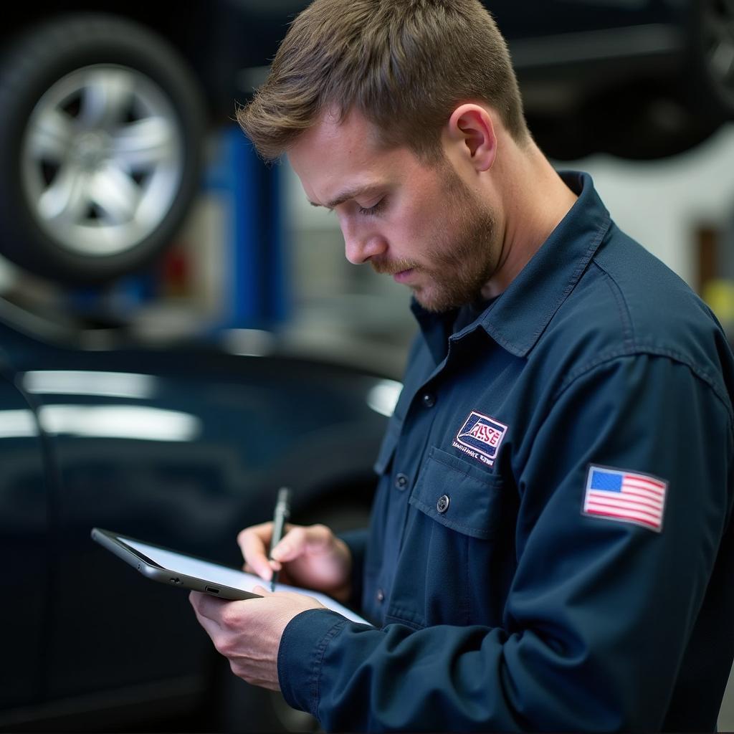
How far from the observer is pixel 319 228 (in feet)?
37.6

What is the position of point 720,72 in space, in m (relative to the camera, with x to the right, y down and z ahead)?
(1.08, -0.90, 2.84)

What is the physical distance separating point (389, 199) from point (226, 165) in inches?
136

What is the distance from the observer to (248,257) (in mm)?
4223

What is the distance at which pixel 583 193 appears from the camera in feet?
3.54

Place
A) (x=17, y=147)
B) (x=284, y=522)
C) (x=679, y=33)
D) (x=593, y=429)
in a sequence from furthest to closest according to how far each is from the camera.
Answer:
1. (x=679, y=33)
2. (x=17, y=147)
3. (x=284, y=522)
4. (x=593, y=429)

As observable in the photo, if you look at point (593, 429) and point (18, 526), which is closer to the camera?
point (593, 429)

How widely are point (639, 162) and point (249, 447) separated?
2397mm

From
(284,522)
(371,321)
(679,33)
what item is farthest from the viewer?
(371,321)

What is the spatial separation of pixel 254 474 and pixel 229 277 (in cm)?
236

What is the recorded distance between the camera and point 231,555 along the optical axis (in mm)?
2084

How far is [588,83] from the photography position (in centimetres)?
308

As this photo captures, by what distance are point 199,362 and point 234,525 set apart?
1.42 ft

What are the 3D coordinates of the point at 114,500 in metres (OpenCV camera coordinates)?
(-0.54, 0.28, 1.97)

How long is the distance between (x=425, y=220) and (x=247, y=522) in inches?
47.6

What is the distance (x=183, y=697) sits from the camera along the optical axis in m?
2.07

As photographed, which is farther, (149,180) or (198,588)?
(149,180)

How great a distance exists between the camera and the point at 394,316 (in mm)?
9258

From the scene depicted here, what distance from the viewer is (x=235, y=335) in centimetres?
274

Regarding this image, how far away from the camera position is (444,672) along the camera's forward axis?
0.91 metres

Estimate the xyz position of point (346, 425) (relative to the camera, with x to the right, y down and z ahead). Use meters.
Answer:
(-0.05, 0.14, 2.27)

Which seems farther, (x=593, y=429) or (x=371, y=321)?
(x=371, y=321)

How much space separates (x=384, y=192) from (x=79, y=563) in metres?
1.23
